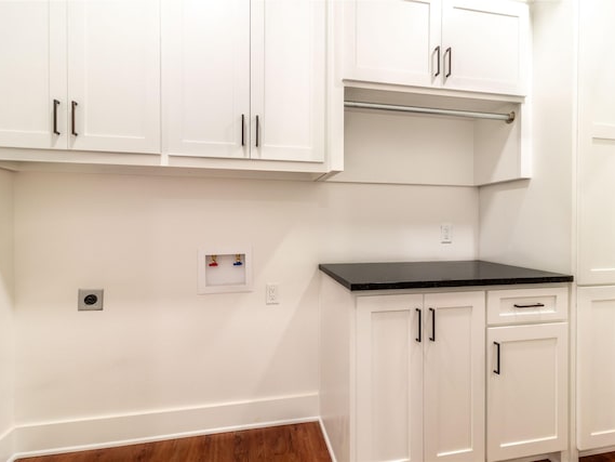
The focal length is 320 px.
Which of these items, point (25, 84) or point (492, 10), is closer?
point (25, 84)

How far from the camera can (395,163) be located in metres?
2.01

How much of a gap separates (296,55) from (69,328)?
5.99 ft

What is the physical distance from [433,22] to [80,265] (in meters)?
2.23

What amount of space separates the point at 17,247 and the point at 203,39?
141 cm

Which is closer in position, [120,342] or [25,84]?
[25,84]

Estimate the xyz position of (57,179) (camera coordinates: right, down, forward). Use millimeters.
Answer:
(-1300, -271, 1715)

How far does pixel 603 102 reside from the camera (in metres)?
1.51

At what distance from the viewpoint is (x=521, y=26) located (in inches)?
66.7

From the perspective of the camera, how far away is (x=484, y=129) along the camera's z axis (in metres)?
1.99

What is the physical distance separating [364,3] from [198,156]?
3.57ft

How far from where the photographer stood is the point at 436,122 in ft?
6.73

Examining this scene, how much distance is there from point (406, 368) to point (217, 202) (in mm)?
1312

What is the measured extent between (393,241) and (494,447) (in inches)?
45.2

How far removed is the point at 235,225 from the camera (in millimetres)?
1883

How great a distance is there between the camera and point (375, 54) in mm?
1564

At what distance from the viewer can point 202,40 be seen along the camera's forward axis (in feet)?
4.76

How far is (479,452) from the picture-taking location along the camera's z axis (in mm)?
1463

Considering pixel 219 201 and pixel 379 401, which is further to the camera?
pixel 219 201

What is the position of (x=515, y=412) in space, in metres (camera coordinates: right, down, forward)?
(0.99, 0.87, 1.50)

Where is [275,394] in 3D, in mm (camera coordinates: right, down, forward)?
(-192, 982, 1932)
